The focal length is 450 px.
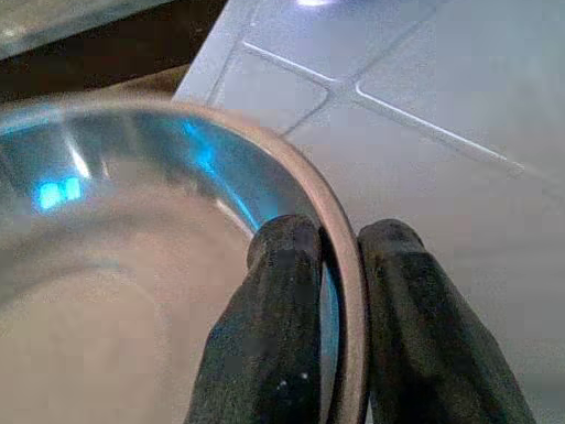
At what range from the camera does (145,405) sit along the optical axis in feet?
0.39

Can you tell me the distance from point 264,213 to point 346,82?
107 millimetres

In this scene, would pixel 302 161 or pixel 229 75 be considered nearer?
pixel 302 161

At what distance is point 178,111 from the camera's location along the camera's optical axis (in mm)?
138

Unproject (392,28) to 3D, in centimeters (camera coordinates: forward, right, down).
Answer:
(22.2, 5.5, -9.2)

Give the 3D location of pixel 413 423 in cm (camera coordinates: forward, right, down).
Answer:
(6.0, 1.8, 2.8)

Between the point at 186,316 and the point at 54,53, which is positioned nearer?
the point at 186,316

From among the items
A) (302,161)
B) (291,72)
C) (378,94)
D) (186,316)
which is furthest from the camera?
(291,72)

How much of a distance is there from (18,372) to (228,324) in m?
0.10

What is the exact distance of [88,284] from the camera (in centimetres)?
14.7

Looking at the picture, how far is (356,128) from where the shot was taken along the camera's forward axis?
0.19m

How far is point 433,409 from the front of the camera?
0.06 m

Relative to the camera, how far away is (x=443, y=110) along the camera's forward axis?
0.17 meters

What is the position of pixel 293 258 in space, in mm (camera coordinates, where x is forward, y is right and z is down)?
(76, 2, 8)

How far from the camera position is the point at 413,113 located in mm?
176

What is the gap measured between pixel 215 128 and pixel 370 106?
86 mm

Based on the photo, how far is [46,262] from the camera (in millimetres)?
156

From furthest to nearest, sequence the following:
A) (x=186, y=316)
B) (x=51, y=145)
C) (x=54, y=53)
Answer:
(x=54, y=53)
(x=51, y=145)
(x=186, y=316)

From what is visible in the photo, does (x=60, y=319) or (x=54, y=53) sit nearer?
(x=60, y=319)

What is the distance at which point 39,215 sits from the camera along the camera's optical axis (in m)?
0.16

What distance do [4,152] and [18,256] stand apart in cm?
3.7

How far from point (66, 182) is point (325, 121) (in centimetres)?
10.7

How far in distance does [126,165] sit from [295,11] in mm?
161
